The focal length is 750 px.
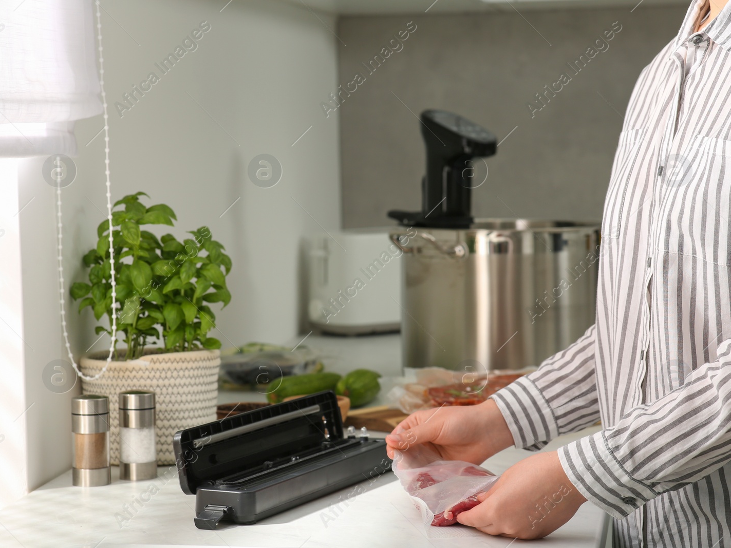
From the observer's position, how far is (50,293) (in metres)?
0.90

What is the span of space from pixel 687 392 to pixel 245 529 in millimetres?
415

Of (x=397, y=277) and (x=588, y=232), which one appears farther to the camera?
(x=397, y=277)

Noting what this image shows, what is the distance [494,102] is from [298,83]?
0.93 metres

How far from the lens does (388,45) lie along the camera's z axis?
9.27 feet

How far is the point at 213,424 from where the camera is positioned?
2.53ft

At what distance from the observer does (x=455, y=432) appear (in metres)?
0.75

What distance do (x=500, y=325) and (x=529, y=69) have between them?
1798mm

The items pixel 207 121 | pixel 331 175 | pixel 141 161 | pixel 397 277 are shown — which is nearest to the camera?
pixel 141 161

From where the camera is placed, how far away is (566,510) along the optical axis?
1.96ft

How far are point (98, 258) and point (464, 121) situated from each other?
0.86m

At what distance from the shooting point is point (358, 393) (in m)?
1.20

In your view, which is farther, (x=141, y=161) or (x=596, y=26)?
(x=596, y=26)

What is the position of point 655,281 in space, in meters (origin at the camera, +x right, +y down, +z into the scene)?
(0.24, 0.01, 0.61)

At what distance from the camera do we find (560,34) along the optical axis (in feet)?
9.07

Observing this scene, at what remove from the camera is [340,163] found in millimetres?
2858

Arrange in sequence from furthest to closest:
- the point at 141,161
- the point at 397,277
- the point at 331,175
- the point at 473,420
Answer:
the point at 331,175 → the point at 397,277 → the point at 141,161 → the point at 473,420

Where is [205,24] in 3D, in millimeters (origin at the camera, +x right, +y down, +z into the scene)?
(-316, -494, 1486)

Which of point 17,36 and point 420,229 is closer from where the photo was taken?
point 17,36

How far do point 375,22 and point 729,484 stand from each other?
8.18 ft

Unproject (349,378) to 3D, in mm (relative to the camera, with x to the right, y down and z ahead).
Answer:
(-26, 167, 1206)

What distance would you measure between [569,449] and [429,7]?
2410 millimetres

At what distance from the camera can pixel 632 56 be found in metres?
2.75
